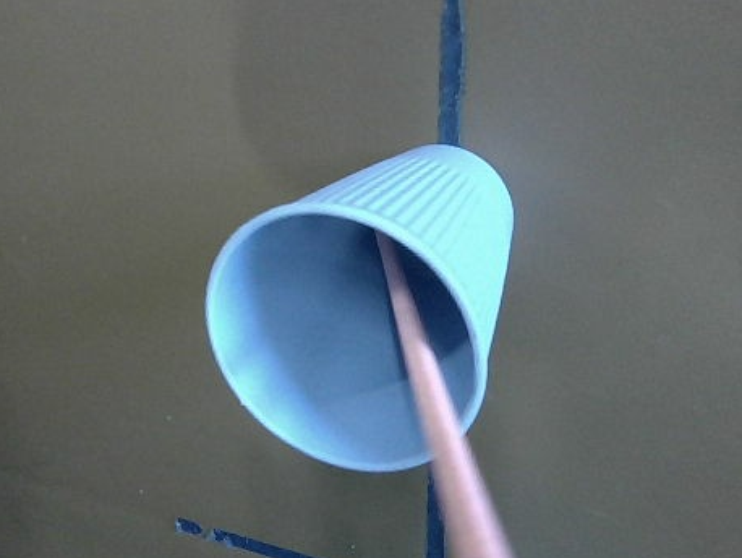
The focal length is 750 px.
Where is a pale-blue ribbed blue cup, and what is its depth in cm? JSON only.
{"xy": [300, 310], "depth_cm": 25.5}
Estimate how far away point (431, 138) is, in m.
0.282
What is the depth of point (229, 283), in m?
0.220
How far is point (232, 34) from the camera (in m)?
0.296
